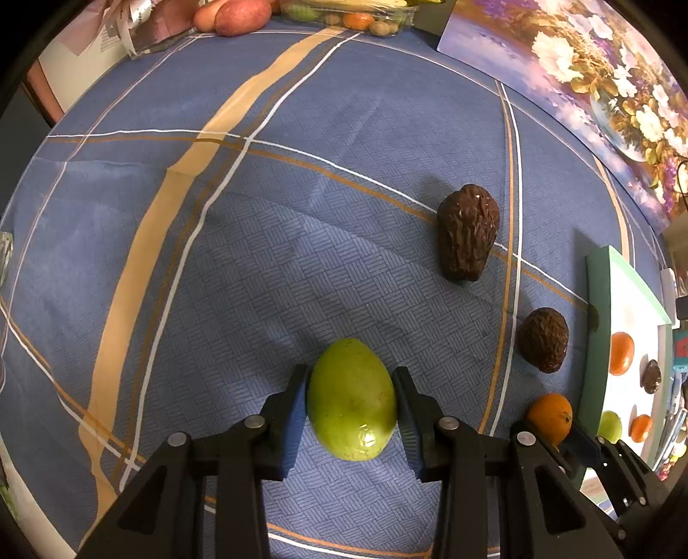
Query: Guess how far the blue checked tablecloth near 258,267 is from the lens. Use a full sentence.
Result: The image puts the blue checked tablecloth near 258,267 at a depth of 0.129 m.
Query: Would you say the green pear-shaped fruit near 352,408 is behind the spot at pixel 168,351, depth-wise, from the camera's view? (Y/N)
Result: N
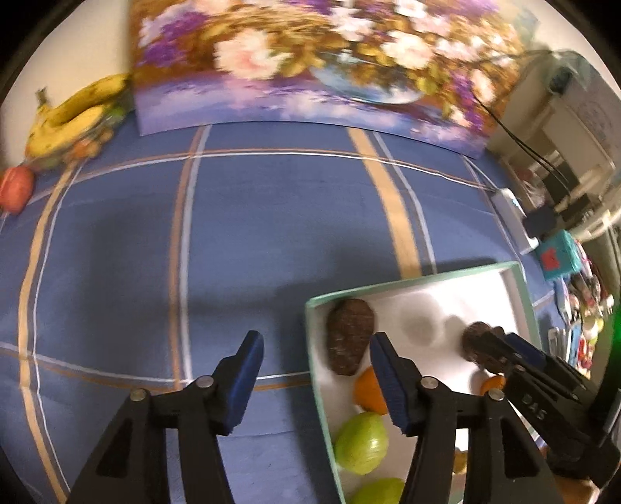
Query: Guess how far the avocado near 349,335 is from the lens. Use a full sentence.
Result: The image puts the avocado near 349,335 at a depth of 0.156 m.
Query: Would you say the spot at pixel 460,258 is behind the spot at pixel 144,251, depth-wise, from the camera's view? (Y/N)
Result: Y
